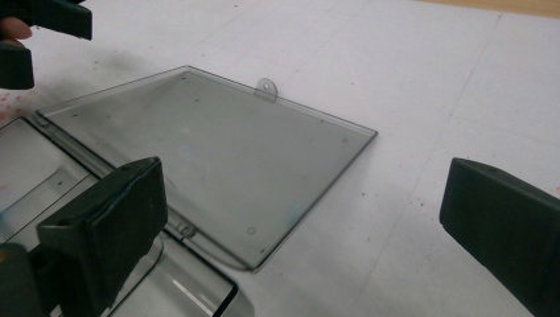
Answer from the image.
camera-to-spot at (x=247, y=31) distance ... 0.300 m
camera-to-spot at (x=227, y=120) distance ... 0.215 m
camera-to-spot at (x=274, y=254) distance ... 0.145 m
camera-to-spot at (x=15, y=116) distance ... 0.256 m
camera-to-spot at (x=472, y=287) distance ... 0.124 m
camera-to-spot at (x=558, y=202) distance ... 0.062 m
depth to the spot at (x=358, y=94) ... 0.214 m
